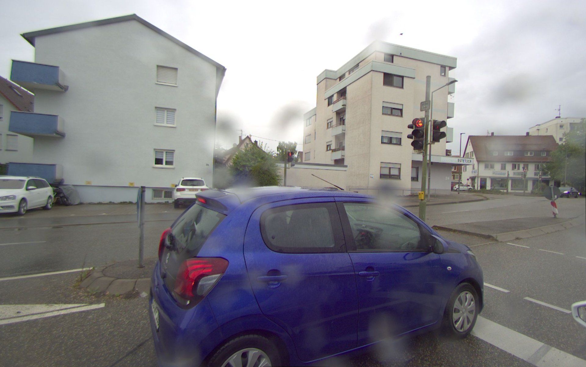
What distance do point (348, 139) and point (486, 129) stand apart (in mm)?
56683

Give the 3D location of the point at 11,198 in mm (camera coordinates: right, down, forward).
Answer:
(-10413, 449, 11036)

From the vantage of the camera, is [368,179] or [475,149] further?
[475,149]

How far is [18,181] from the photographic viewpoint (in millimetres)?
12077

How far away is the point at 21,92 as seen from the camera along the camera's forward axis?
35.7 m

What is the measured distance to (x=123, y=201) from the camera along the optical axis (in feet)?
61.9

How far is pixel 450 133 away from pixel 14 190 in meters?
37.6

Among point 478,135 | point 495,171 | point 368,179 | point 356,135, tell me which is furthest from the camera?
point 478,135

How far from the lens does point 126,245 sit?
1898 cm

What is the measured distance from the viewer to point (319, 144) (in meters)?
40.3

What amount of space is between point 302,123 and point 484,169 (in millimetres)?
44700

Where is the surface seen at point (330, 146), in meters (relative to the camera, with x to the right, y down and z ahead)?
(4.33, -4.59, 36.87)

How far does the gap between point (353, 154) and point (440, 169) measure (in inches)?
433

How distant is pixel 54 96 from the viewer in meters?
17.6

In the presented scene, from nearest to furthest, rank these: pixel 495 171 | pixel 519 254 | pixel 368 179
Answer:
1. pixel 519 254
2. pixel 368 179
3. pixel 495 171

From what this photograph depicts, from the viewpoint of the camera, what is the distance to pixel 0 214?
10896 mm

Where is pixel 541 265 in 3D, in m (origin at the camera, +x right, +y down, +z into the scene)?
(10.37, 3.22, 12.63)

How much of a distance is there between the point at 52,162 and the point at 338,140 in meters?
27.6

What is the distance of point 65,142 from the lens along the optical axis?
17.9 metres

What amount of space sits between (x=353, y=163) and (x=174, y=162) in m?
18.5

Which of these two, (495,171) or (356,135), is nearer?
(356,135)

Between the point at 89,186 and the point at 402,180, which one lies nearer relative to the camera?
the point at 89,186

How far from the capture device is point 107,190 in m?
18.8
